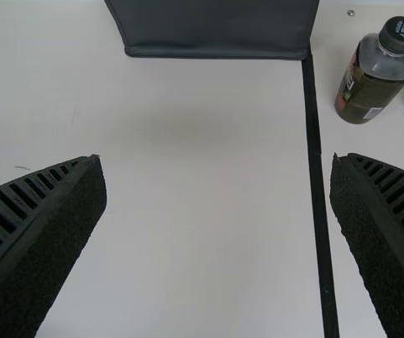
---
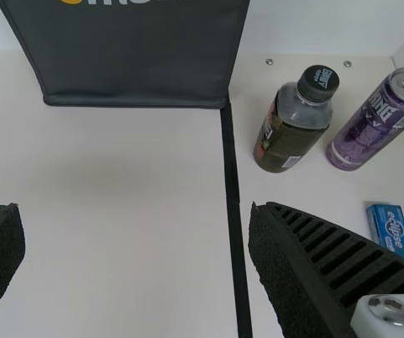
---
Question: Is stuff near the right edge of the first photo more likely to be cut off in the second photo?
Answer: no

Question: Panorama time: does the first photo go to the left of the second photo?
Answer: yes

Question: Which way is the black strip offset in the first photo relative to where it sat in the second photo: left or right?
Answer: right

